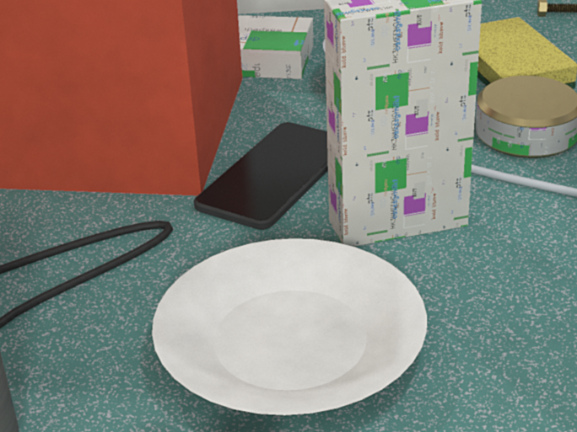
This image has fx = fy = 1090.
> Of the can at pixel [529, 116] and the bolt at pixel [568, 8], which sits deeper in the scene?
bolt
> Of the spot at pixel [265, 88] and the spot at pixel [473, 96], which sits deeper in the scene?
spot at pixel [265, 88]
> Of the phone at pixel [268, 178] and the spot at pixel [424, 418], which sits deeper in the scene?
phone at pixel [268, 178]
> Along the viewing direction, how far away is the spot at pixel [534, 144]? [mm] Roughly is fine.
860
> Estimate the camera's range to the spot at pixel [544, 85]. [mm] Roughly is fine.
900
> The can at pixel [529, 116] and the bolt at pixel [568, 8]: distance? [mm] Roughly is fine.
282
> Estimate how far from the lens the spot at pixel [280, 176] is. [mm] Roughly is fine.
849
